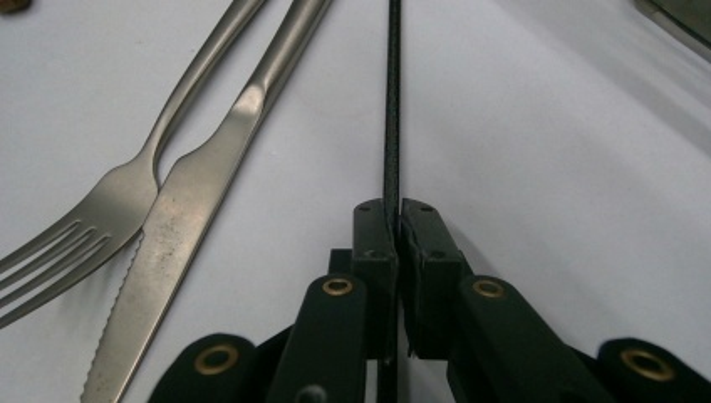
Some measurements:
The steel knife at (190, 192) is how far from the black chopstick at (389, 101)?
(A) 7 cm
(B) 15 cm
(A)
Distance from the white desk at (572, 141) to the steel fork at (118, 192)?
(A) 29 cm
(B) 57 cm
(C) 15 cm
(C)
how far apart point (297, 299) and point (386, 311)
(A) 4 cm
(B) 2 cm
(A)
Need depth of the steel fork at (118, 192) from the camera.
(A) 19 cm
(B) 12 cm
(B)
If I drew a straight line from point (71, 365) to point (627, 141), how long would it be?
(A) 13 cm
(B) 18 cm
(B)
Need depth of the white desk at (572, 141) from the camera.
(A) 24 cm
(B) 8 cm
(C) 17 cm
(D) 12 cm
(D)
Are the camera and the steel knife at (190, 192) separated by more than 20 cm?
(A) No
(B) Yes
(A)
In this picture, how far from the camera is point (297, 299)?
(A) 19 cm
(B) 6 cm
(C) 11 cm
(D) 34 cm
(C)
